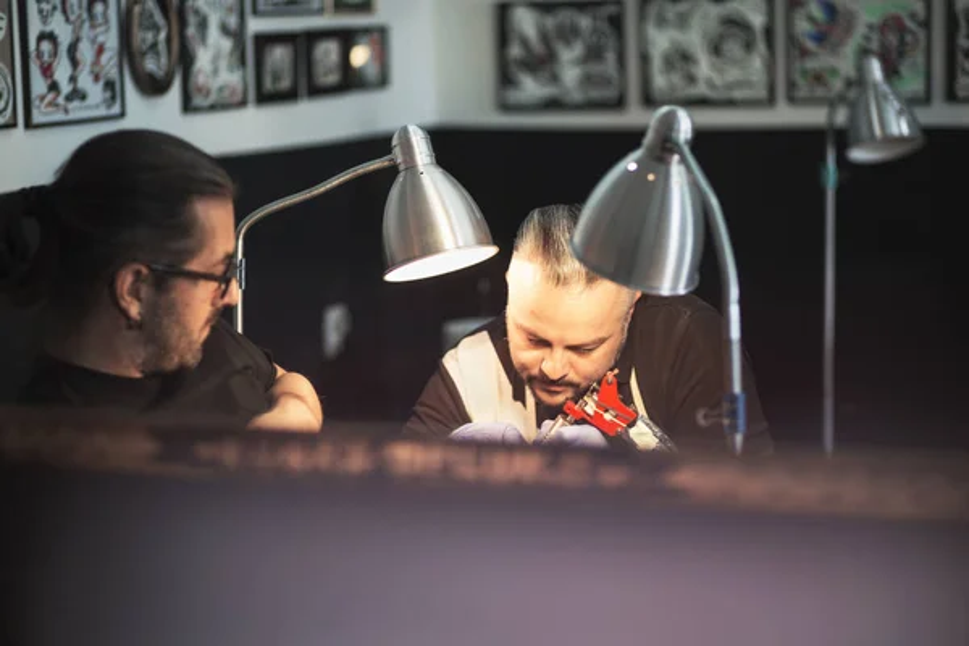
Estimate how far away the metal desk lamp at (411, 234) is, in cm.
213.7
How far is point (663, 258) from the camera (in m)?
1.64
